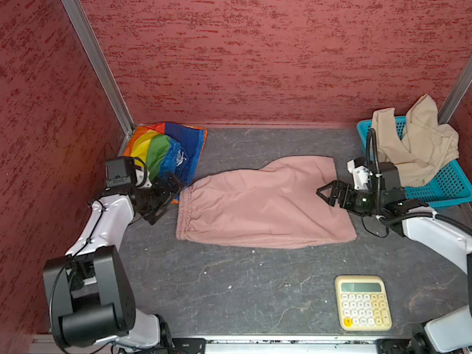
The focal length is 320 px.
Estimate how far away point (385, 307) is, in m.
0.812
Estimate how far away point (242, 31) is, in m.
0.974
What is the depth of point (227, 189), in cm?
102.3
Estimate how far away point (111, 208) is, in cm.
57.9
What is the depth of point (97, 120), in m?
1.062
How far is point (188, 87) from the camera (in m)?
1.135
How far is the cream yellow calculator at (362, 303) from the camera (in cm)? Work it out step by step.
Physical size: about 13.3 cm
Edge pixels: (336, 303), (388, 303)
Size in the image = 388 - 336 = 52 px
Depth = focal length * physical size / size in the image = 320 * 13.3 / 52 = 81.8 cm
